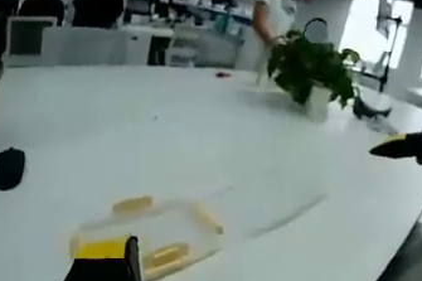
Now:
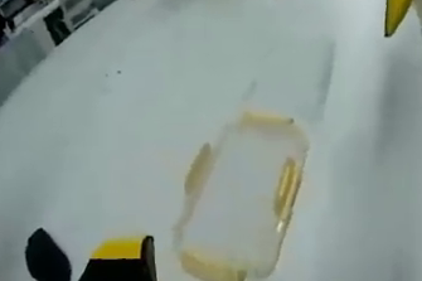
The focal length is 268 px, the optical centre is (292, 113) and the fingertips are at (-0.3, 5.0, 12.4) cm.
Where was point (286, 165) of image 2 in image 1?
[178, 245]
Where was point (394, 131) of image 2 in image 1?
out of view
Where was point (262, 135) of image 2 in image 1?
[192, 222]
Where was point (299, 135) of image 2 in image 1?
[215, 242]
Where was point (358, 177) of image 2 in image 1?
out of view
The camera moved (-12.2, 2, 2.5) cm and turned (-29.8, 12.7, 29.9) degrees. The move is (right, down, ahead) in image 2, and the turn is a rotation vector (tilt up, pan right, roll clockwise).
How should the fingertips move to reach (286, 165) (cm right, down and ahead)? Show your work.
In image 1: (178, 245)
Lens distortion: large, but it has little effect on this depth
With the camera's turn undone = (178, 245) rotated by (29.8, -12.7, -29.9) degrees = (171, 156)
Parallax in x = 171 - 286 = -115 px
Pixels from centre = 171 - 292 = -121 px
Depth = (focal length * move right - pixels from centre * move ahead) / parallax = (268 * (-12.2) - (-121) * 2.5) / (-115) = (-3269.6 - (-302.5)) / (-115) = -2967.1 / (-115) = 25.8 cm
Right of the camera = (x - centre x) * depth / focal length = (286 - 292) * 25.8 / 268 = -0.6 cm
Down from the camera = (y - centre y) * depth / focal length = (165 - 113) * 25.8 / 268 = 5.0 cm
From the fingertips = (right, down, depth) - fingertips = (-0.6, 5.0, 25.8) - (-0.3, 5.0, 12.4) = (-0.3, 0.0, 13.4) cm
Between the fingers? no
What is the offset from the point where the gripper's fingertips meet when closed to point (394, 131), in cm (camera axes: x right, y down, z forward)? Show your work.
In image 1: out of view, so can't triangulate
Depth: about 31.3 cm
Right of the camera: about 12.6 cm
Down from the camera: about 2.2 cm
From the fingertips = (right, down, depth) - fingertips = (12.6, 2.2, 31.3) - (-0.3, 5.0, 12.4) = (12.9, -2.8, 18.9) cm
Between the fingers? no
